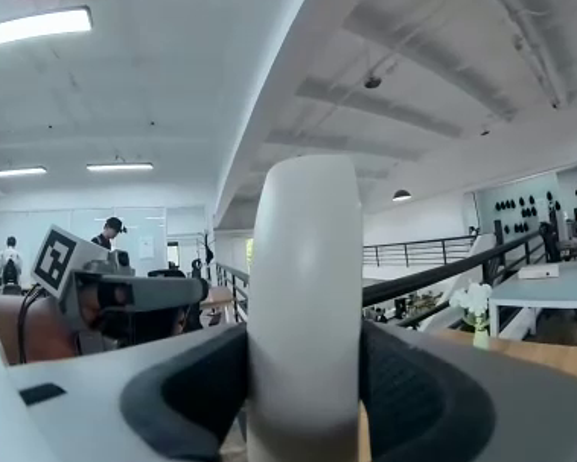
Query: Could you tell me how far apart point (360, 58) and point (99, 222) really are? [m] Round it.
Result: 5.9
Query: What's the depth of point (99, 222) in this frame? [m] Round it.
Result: 4.3
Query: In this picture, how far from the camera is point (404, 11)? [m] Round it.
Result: 1.7
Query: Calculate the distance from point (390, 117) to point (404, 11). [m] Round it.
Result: 2.4
